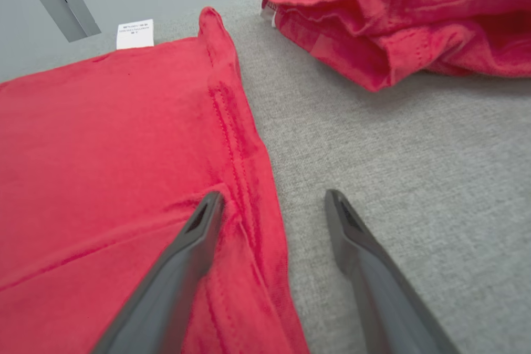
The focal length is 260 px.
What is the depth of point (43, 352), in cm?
7.9
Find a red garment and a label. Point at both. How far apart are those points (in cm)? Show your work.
Red garment: at (83, 151), depth ≈ 13.2 cm
Label: at (134, 32), depth ≈ 19.2 cm
Difference across the image ≈ 9.7 cm
Depth difference = 19.2 - 13.2 = 6.0 cm
Straight-line distance = √(difference across the image² + depth difference²) = √(9.7² + 6.0²) = 11.4 cm
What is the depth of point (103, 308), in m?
0.09
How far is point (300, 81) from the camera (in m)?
0.15
